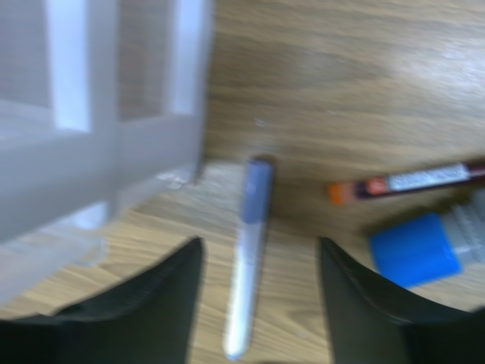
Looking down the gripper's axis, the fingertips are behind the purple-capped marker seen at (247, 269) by 0.9 centimeters.
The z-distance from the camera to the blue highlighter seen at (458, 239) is 13.2 centimeters.
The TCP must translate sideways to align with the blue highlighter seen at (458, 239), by 8.0 centimeters right.
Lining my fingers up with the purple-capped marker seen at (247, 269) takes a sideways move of 0.8 centimeters left.
